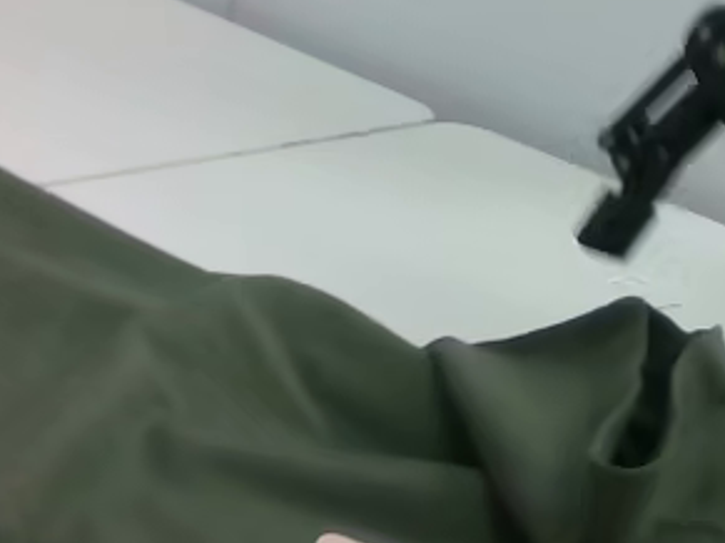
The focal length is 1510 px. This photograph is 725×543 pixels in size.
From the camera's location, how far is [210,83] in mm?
882

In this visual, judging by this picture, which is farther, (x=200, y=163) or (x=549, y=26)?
(x=549, y=26)

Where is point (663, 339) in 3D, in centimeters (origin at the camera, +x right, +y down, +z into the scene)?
(9.8, 2.3, 48.8)

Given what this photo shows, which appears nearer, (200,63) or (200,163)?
(200,163)

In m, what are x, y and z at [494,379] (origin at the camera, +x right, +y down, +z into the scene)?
(0.041, 0.034, 0.473)

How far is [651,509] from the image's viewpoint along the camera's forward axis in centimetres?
43.5

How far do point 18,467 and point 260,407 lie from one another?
83 mm

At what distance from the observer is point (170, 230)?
2.112 ft

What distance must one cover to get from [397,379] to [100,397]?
9.0cm

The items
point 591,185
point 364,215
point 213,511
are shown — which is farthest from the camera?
point 591,185

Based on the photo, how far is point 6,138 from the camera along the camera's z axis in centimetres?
69.7

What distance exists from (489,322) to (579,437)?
0.572 ft

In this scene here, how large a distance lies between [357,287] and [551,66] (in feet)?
1.21

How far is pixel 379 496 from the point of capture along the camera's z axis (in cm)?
45.3

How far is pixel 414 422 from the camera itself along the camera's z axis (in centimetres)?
47.2

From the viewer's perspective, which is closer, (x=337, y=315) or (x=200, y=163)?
(x=337, y=315)

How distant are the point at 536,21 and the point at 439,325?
391 millimetres

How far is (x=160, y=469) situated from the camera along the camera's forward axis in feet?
1.46

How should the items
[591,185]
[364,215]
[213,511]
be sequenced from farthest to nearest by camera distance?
[591,185]
[364,215]
[213,511]

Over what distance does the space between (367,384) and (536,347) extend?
0.06m

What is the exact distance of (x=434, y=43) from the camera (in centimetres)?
98.9

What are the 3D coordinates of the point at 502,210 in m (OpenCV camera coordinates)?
(0.073, -0.032, 0.792)

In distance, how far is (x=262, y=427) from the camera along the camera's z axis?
0.47m
